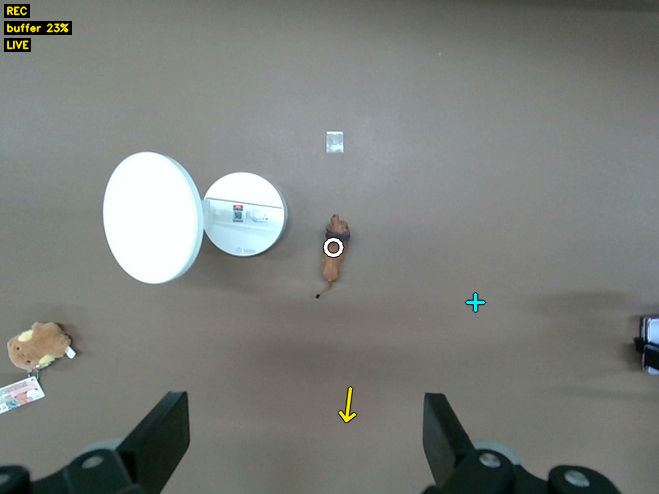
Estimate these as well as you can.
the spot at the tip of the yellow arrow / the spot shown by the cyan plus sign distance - 27.1 cm
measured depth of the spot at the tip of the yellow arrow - 62.2 cm
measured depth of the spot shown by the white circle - 54.4 cm
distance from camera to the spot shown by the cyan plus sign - 60.0 cm
